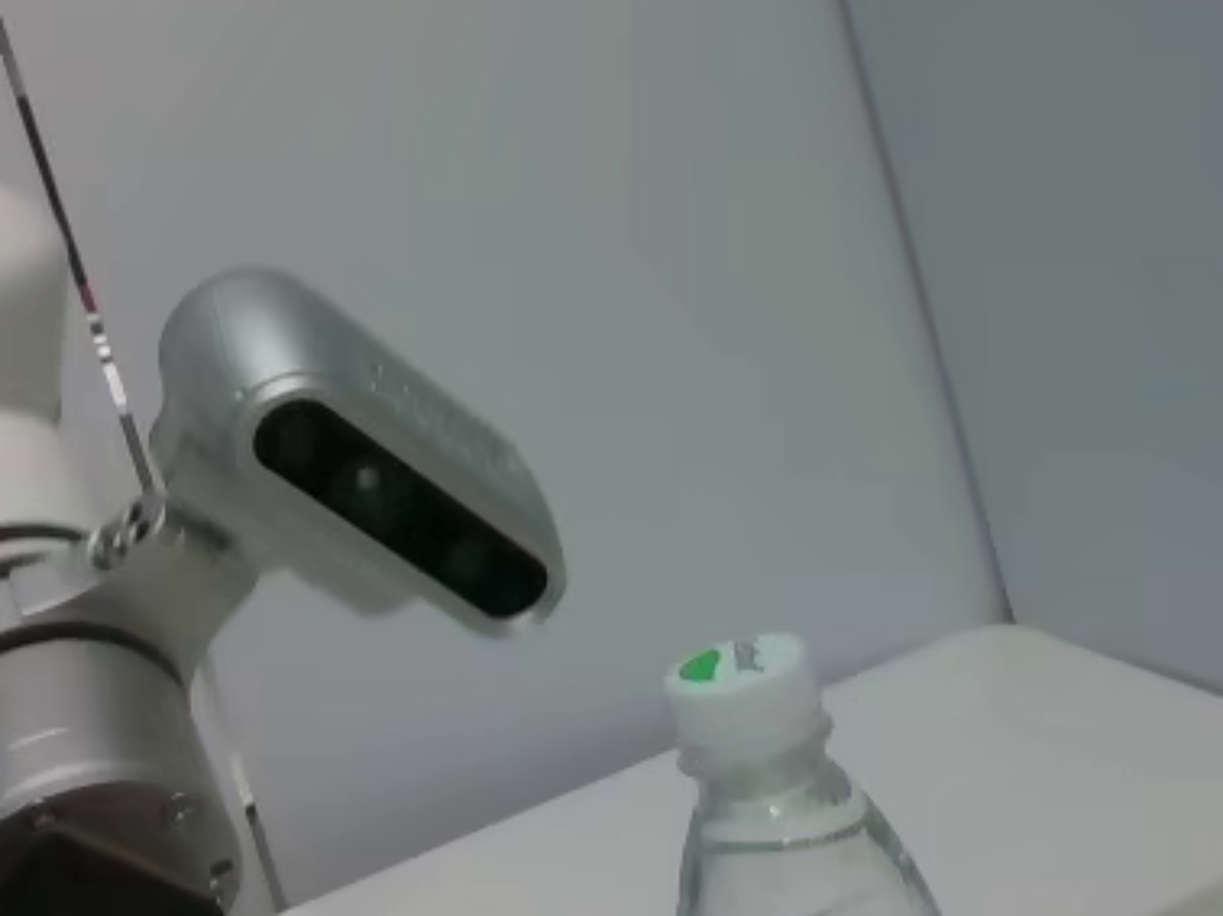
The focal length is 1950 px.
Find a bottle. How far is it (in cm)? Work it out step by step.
Pixel: (800, 914)
Edges: (676, 895), (909, 856)
Size in the image = sqrt((909 - 676)^2 + (895 - 856)^2) = 236 px
True size ≈ 5.0 cm
Depth = focal length * true size / size in the image = 1950 * 5.0 / 236 = 41.3 cm
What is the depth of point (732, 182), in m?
0.88
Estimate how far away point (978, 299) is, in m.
0.85
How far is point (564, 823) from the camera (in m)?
0.82
